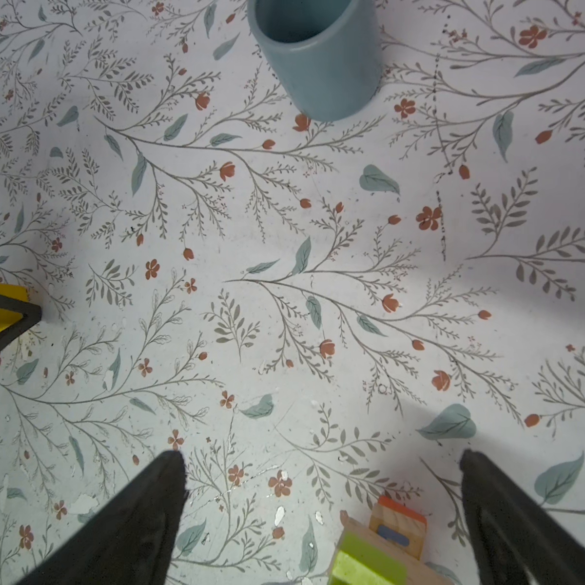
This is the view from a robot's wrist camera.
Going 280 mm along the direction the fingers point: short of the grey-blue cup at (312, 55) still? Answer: No.
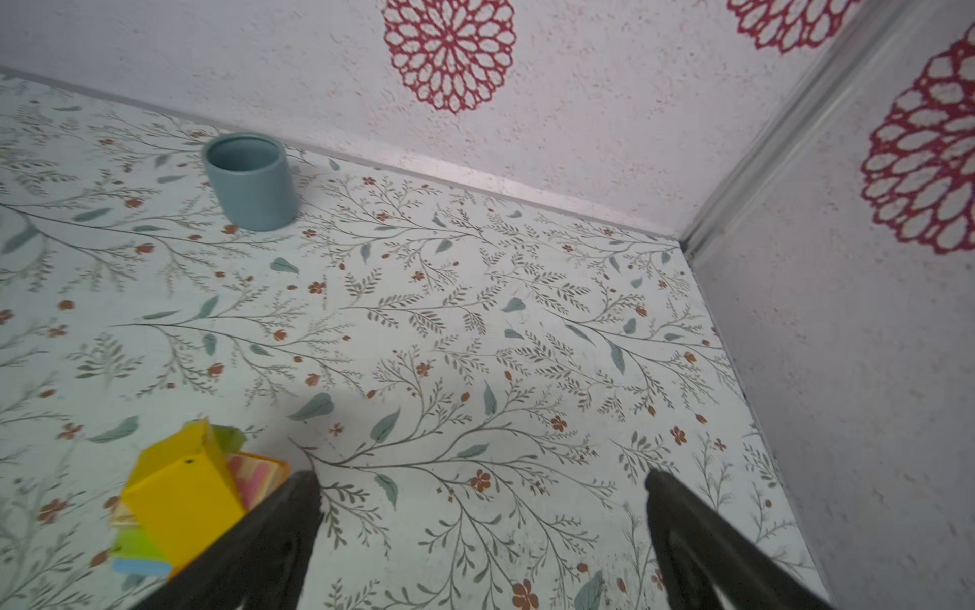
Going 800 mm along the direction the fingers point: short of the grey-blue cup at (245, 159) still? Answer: No.
